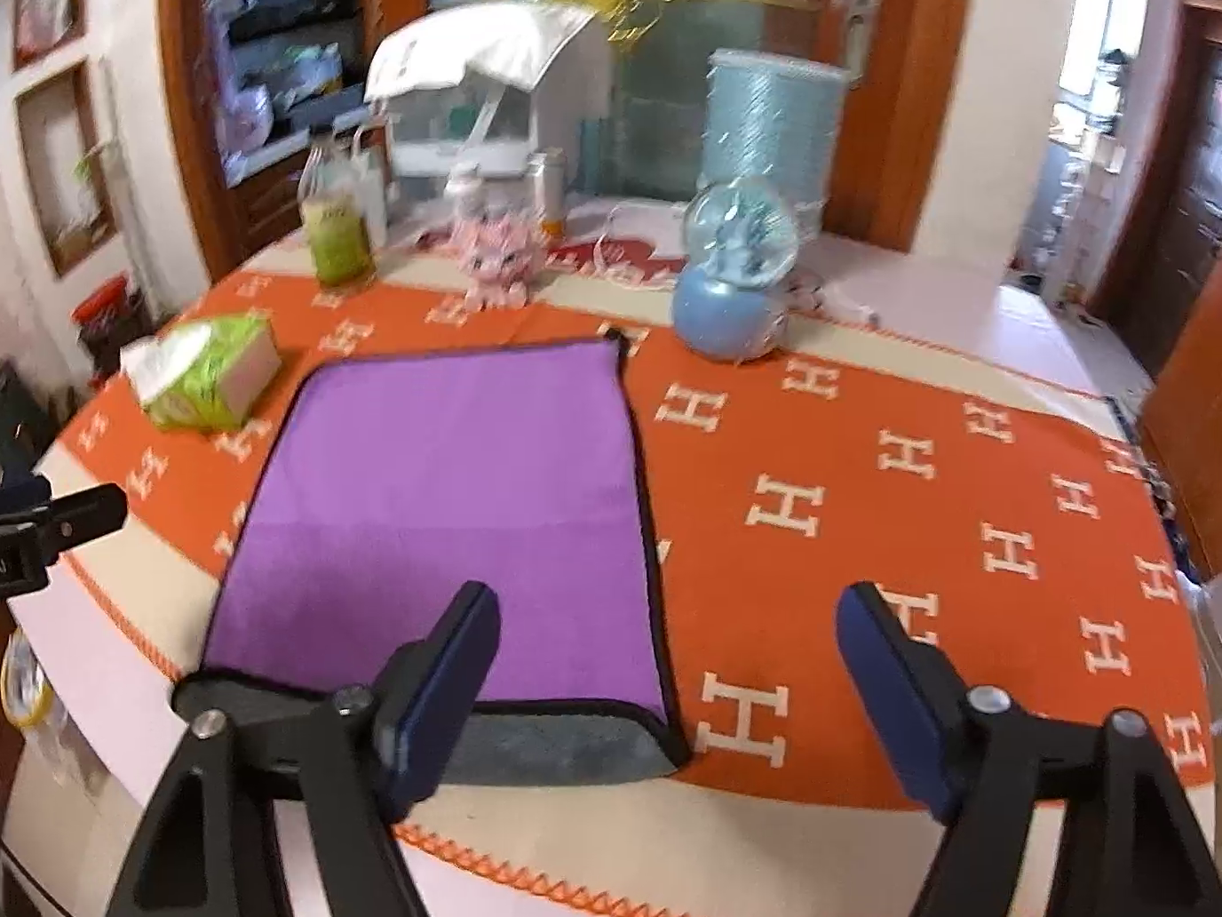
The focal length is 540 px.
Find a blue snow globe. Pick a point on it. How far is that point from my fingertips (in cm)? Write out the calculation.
Where the fingertips would meet: at (673, 592), depth: about 12.9 cm
Blue snow globe: at (742, 234), depth: about 40.9 cm
Forward = object depth - fingertip depth = 40.9 - 12.9 = 28.0 cm
Right of the fingertips: about 5.8 cm
Down from the fingertips: about -20.3 cm
Straight-line distance = sqrt(forward^2 + right^2 + down^2) = sqrt(28.0^2 + 5.8^2 + (-20.3)^2) = 35.1 cm
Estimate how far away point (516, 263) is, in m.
0.49
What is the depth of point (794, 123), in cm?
42.2
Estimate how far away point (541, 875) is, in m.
0.19
